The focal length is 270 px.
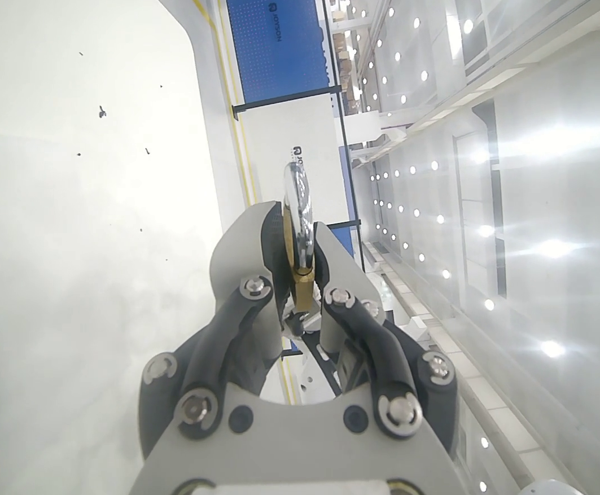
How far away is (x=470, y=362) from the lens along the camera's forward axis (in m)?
5.29

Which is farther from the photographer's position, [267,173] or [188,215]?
[267,173]

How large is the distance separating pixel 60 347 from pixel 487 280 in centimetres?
573.2

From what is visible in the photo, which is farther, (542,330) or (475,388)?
(475,388)

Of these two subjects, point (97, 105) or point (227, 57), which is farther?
point (227, 57)

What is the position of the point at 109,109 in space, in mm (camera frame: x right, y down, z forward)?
(-194, -140, 260)

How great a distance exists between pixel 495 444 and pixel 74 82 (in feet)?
21.53

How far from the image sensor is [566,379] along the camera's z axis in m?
3.58

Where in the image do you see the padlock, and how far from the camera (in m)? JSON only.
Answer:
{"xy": [303, 281], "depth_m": 0.113}

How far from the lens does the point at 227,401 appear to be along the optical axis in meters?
0.06

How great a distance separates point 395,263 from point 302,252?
7581 mm

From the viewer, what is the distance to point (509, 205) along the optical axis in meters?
3.98

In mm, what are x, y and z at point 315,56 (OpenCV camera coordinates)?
(153, -1939, 2586)

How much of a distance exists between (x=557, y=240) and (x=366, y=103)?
5216 millimetres

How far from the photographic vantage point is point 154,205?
12.84 inches

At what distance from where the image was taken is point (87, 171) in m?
0.23

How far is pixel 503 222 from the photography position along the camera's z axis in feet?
13.62

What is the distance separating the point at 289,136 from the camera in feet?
9.23
